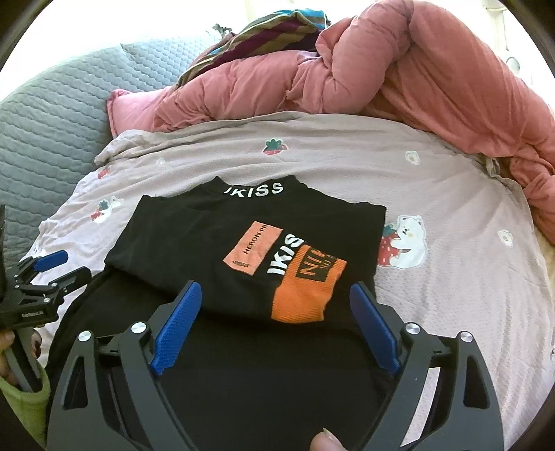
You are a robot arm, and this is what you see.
Prompt: how far is the spot at pixel (289, 180) from the spot at pixel (395, 183) in real life
Response: 176 millimetres.

Prompt: Out of the spot at pixel (360, 90) and the spot at pixel (397, 263), which one is the farther away?
Response: The spot at pixel (360, 90).

Prompt: Quick one: depth of the spot at pixel (395, 183)?
Response: 302 millimetres.

